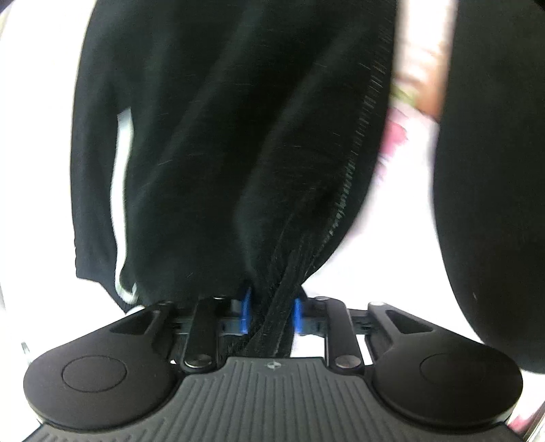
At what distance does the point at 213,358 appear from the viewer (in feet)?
0.20

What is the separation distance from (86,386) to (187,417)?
0.092 ft

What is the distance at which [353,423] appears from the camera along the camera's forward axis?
4.0cm

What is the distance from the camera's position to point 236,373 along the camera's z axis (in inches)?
2.18

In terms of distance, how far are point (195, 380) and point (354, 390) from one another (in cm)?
3.8

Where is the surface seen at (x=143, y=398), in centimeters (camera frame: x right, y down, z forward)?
(-3.0, 4.0, 4.2)

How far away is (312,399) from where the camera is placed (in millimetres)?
47

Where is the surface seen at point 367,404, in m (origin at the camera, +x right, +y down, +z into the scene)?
(0.021, 0.041, 0.044)

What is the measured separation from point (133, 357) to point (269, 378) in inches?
1.49

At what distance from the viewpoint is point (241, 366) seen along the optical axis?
0.191 ft

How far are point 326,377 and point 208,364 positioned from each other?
3.1cm

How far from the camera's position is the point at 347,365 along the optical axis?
58 mm

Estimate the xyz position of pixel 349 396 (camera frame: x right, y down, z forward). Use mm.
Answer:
(17, 40, 47)

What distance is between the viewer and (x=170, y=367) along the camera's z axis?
0.180 feet

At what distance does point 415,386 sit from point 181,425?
54 mm

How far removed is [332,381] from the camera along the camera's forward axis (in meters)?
0.05

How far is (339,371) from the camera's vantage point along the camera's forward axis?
2.25 inches
